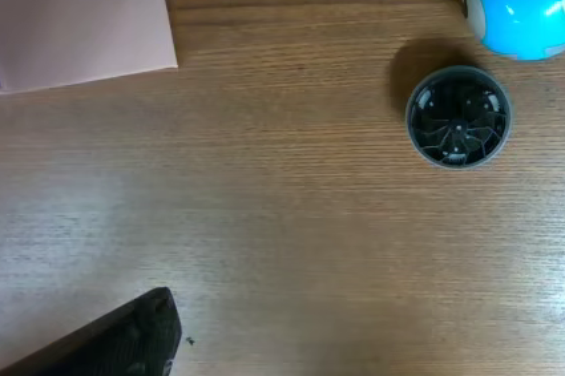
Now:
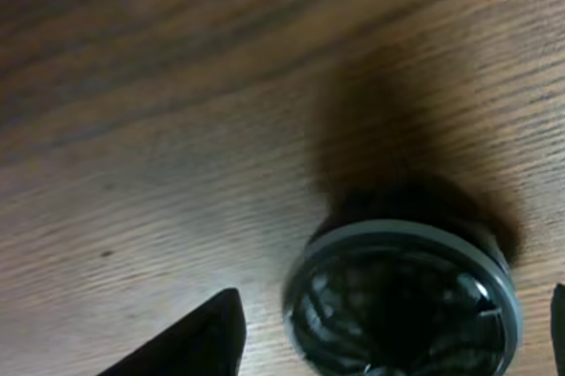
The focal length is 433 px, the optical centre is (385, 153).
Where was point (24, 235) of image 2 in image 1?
[258, 47]
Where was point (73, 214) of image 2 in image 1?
[294, 42]
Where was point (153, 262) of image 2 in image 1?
[325, 80]
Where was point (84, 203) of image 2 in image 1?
[304, 38]
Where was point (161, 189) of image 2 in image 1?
[351, 41]
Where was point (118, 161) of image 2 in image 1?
[336, 21]
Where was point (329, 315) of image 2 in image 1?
[436, 102]
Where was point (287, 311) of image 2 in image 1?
[414, 100]
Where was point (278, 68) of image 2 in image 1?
[436, 0]
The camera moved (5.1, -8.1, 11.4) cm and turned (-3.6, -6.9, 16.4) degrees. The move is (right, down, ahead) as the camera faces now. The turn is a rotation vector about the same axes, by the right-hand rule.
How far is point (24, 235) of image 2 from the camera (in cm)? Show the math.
In image 1: (258, 47)
Lens distortion: small
Corrected for the turn = (258, 47) rotated by (3.6, 6.9, -16.4) degrees = (283, 54)
Parallax in x = 283 - 24 = 259 px
Pixels from centre = 283 - 385 = -102 px
Depth = (focal length * move right - pixels from centre * move ahead) / parallax = (433 * 5.1 - (-102) * 11.4) / 259 = (2208.3 - (-1162.8)) / 259 = 3371.1 / 259 = 13.0 cm
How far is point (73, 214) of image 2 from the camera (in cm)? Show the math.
In image 1: (294, 42)
Lens distortion: small
Corrected for the turn = (294, 42) rotated by (3.6, 6.9, -16.4) degrees = (315, 39)
Parallax in x = 315 - 73 = 242 px
Pixels from centre = 315 - 385 = -70 px
Depth = (focal length * move right - pixels from centre * move ahead) / parallax = (433 * 5.1 - (-70) * 11.4) / 242 = (2208.3 - (-798)) / 242 = 3006.3 / 242 = 12.4 cm
